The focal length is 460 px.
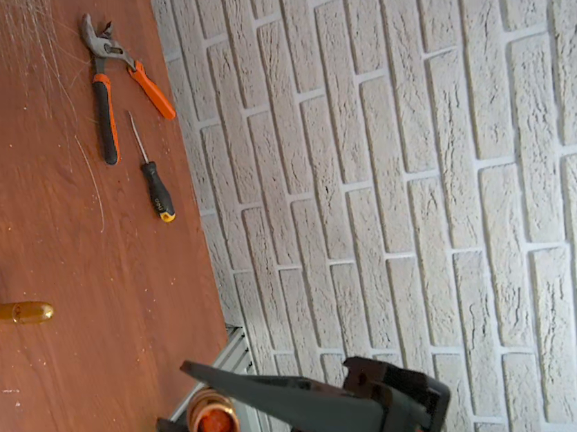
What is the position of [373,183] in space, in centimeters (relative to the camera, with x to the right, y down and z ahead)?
(12.2, -4.5, 75.8)

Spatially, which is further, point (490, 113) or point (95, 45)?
point (490, 113)

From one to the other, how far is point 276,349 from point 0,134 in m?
0.62

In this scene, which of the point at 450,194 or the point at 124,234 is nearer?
the point at 124,234

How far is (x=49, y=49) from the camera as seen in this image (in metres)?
0.50

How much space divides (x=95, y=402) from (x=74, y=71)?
37.4 cm

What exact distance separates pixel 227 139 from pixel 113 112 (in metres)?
0.24

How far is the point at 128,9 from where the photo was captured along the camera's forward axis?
0.65m

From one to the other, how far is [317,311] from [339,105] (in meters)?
0.34

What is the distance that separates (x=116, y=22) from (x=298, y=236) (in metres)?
0.43

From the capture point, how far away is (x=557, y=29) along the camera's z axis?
644mm

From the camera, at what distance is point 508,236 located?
72.4 cm

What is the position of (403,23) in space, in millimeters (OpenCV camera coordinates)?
(149, -247, 687)

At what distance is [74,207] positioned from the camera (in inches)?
20.16

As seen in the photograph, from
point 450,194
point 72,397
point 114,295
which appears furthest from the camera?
point 450,194

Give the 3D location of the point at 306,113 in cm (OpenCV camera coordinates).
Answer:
(2.0, -15.1, 75.8)

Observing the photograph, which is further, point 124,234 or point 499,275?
point 499,275

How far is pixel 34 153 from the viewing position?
46.5cm

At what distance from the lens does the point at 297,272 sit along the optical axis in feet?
2.74

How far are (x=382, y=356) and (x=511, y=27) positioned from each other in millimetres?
496

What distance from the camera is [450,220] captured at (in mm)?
741

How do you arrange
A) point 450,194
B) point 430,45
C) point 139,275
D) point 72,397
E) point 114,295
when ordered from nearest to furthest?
1. point 72,397
2. point 114,295
3. point 139,275
4. point 430,45
5. point 450,194

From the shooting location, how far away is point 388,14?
0.69 metres
